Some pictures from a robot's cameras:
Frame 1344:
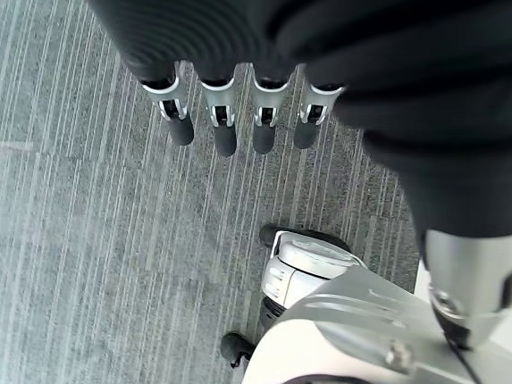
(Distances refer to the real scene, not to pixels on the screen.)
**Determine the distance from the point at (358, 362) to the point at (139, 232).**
24.4 inches

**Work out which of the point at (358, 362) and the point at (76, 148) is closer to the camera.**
The point at (358, 362)

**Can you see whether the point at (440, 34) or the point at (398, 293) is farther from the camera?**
The point at (398, 293)

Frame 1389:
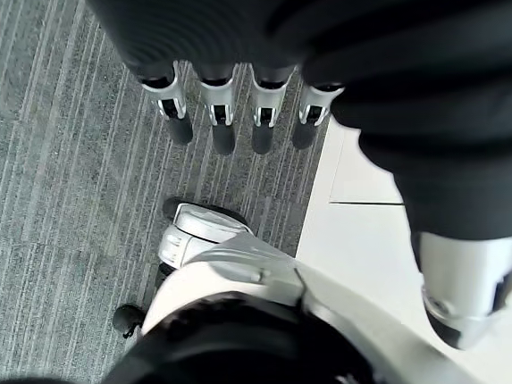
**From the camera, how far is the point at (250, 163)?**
25.0 inches

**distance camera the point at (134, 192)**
23.4 inches

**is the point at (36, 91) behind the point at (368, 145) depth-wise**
Yes

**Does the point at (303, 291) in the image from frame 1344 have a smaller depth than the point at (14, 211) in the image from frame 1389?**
Yes

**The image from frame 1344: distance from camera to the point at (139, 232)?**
24.9 inches

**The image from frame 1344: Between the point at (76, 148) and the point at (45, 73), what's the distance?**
7.6 inches

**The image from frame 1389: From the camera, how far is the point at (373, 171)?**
19.0 inches

